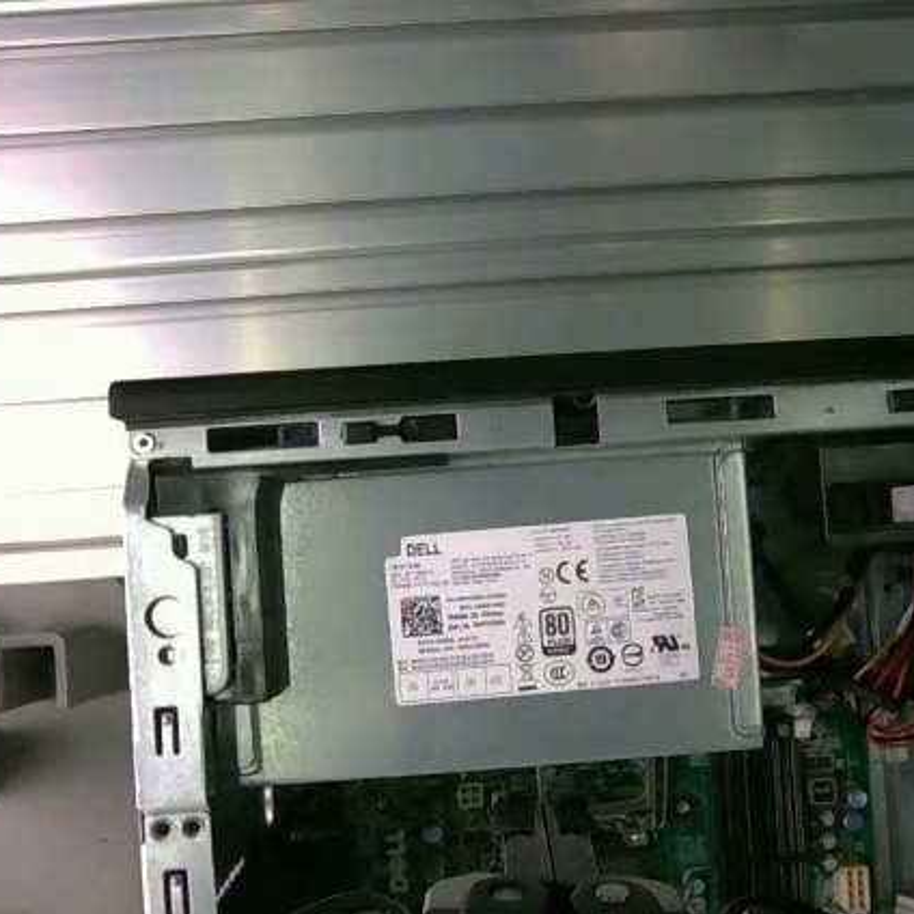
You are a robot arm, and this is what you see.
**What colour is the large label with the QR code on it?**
The label is white.

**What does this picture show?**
It shows an opened Dell desktop computer with its power supply and part of its circuit board visible, and a gripper at the bottom edge.

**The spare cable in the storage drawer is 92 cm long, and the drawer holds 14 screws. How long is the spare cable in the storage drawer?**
The spare cable is 92 cm long.

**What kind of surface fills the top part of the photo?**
A ridged, shiny metal surface

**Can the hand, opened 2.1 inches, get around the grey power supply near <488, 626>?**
no

